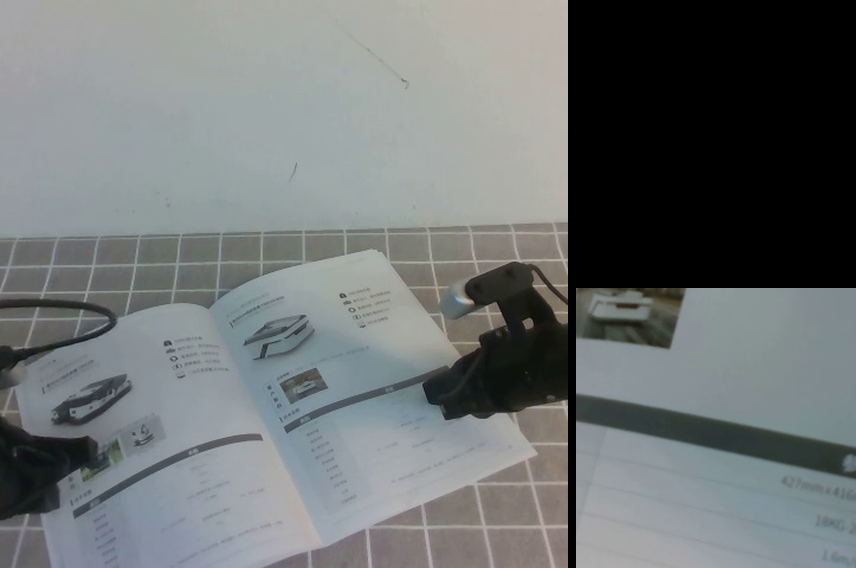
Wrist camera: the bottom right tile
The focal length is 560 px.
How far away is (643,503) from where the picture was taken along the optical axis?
0.16 meters

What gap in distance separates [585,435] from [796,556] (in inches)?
2.89

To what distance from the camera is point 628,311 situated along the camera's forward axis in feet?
0.59

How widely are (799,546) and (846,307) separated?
0.218ft

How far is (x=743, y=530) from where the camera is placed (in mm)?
149

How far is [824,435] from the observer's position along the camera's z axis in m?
0.15

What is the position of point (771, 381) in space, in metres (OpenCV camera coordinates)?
(0.015, -0.013, 0.157)

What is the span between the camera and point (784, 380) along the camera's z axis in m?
0.15

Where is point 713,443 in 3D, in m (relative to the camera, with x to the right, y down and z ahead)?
(-0.001, 0.004, 0.158)

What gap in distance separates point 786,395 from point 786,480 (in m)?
0.02

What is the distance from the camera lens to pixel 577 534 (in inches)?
6.53

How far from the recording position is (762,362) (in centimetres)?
15.9

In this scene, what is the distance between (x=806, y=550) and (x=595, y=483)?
6.5 centimetres

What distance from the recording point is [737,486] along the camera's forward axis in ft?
0.50

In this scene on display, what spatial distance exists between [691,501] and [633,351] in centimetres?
5.1

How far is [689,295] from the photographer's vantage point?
6.82 inches

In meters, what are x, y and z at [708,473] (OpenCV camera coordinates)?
(-0.002, 0.012, 0.156)
